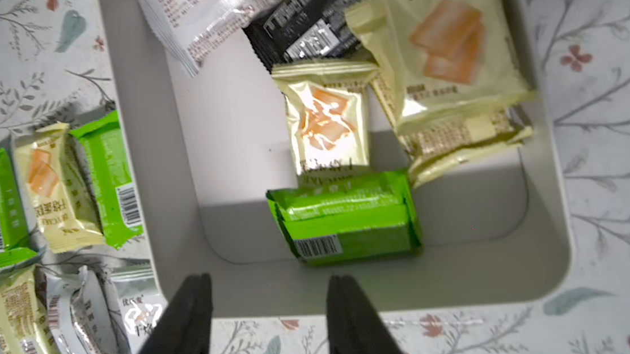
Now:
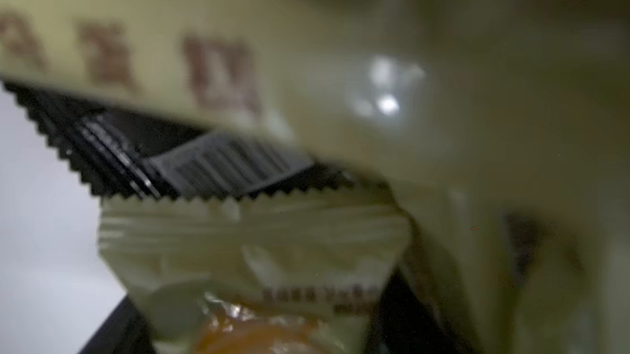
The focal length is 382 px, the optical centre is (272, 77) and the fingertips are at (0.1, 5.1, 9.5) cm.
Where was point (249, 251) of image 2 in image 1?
[321, 74]
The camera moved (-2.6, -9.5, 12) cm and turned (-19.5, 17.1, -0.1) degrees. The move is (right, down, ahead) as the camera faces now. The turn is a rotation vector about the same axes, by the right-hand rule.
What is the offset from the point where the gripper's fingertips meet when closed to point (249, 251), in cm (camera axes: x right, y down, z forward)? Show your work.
In image 1: (321, 74)
Lens distortion: small
Without the rotation = (321, 74) rotated by (19.5, -17.1, 0.1) degrees = (204, -63)
Disparity in y = -63 - 251 = -314 px
Pixels from centre = -63 - 77 = -140 px
Depth = (focal length * move down - pixels from centre * move ahead) / disparity = (382 * (-9.5) - (-140) * 12) / (-314) = (-3629 - (-1680)) / (-314) = -1949 / (-314) = 6.2 cm
Right of the camera: about -0.4 cm
Down from the camera: about 2.6 cm
Offset = (right, down, depth) - fingertips = (-0.4, 2.6, 6.2) - (0.1, 5.1, 9.5) = (-0.5, -2.5, -3.3) cm
Between the fingers? no
